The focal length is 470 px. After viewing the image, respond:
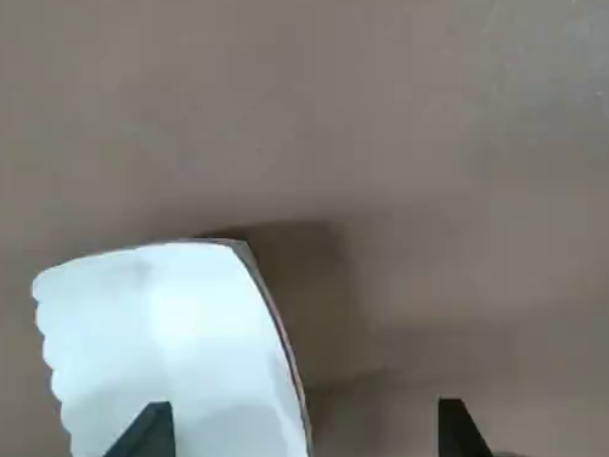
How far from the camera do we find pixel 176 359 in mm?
188

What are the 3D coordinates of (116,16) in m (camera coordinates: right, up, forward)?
(-0.073, 0.083, 0.189)

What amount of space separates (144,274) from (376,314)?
3.53 inches

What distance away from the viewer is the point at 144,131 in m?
0.20

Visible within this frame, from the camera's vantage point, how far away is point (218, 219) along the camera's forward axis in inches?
7.65

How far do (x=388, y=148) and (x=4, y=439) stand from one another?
231mm

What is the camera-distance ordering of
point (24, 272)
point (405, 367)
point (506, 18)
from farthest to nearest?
point (24, 272) → point (405, 367) → point (506, 18)

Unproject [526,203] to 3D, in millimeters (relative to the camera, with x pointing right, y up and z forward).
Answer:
(82, 9, 168)

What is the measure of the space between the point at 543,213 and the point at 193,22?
15.0cm

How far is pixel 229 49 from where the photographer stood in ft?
0.60

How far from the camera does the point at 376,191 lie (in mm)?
179

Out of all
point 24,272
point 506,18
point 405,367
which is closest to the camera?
point 506,18

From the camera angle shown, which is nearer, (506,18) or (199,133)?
(506,18)

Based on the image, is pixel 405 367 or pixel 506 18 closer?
pixel 506 18

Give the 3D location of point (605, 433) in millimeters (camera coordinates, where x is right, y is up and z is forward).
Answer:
(118, -81, 174)

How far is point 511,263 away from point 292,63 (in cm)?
11.1

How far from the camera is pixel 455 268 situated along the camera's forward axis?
0.581 ft

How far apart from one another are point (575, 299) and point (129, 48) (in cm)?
19.7

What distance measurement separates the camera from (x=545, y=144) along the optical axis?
0.16m

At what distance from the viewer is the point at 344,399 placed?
0.640 feet

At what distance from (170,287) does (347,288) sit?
67mm

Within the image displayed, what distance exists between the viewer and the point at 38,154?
0.21m
